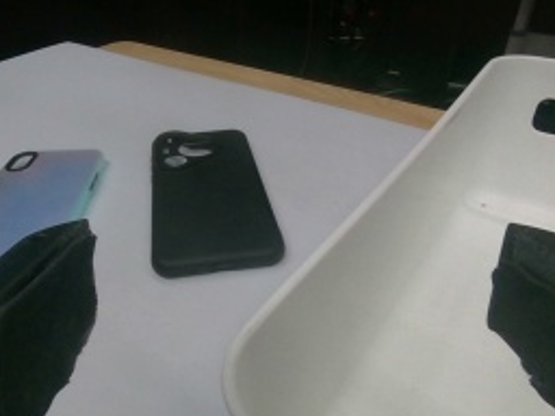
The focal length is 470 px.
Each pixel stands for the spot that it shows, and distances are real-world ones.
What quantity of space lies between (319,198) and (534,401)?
0.173 meters

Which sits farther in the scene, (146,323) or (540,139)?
(540,139)

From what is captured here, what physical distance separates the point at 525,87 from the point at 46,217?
30.2 cm

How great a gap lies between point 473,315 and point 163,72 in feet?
1.431

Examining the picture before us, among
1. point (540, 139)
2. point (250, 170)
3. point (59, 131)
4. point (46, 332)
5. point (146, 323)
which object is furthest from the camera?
point (59, 131)

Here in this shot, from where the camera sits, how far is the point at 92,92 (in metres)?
0.492

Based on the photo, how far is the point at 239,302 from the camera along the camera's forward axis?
0.246 meters

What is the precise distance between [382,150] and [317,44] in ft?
4.325

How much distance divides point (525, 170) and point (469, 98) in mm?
93

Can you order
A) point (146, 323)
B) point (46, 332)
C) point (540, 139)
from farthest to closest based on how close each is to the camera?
point (540, 139) > point (146, 323) > point (46, 332)

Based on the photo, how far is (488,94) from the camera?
0.903 ft

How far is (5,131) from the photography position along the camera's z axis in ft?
1.355

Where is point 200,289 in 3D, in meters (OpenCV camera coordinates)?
(-0.042, 0.044, 0.254)

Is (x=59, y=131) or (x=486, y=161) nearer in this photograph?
(x=486, y=161)

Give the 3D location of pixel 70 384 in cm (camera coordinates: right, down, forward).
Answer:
(-9.3, 8.0, 20.3)

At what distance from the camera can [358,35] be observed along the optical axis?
75.39 inches

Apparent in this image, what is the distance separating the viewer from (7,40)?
1.263 metres

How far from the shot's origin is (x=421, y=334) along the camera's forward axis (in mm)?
227

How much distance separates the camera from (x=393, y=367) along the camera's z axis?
21.2cm

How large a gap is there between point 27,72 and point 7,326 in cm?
57.7

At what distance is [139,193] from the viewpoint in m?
0.331

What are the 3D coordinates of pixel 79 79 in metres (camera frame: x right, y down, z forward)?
(-0.226, -0.147, 0.524)

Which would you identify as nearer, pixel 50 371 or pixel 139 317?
pixel 50 371
